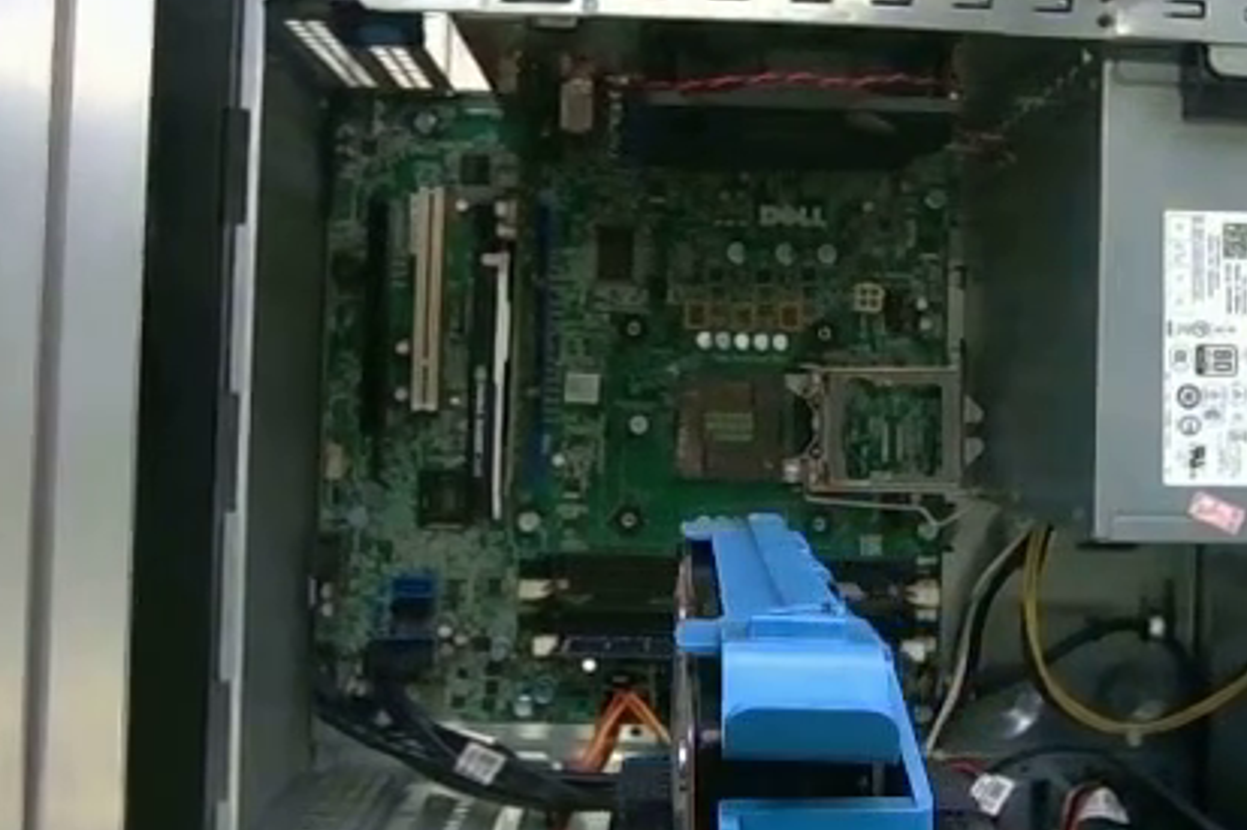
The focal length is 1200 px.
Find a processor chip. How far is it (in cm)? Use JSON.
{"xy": [726, 415], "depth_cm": 47.1}
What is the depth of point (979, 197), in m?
0.464
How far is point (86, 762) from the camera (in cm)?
47.4
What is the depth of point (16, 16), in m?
0.484
